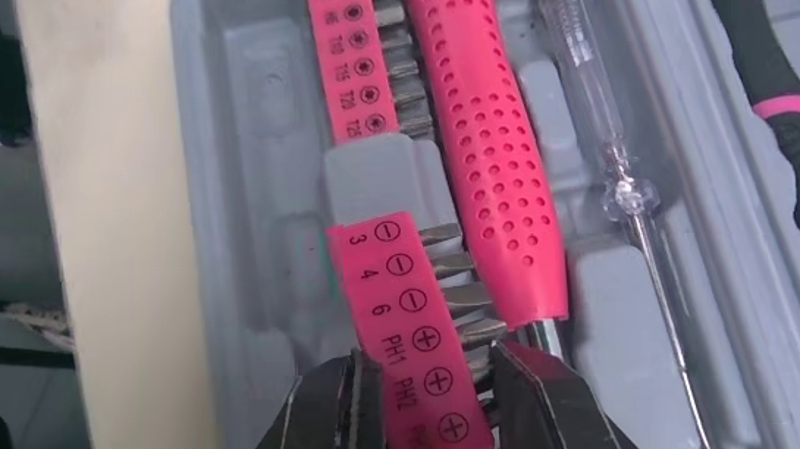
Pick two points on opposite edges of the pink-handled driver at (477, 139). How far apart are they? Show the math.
True span ≈ 2.0 cm
Edge pixels: (444, 148), (530, 126)
Span in the image = √((530 − 444)² + (148 − 126)²) = 89 px
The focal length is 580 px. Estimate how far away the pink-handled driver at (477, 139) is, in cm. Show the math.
Distance = focal length × true span ÷ span in the image = 580 × 2.0 ÷ 89 = 13.0 cm
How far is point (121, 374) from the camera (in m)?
0.14
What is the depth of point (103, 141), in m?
0.16
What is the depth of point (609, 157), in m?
0.14
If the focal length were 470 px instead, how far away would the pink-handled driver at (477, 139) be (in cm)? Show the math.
Distance = focal length × true span ÷ span in the image = 470 × 2.0 ÷ 89 = 10.6 cm
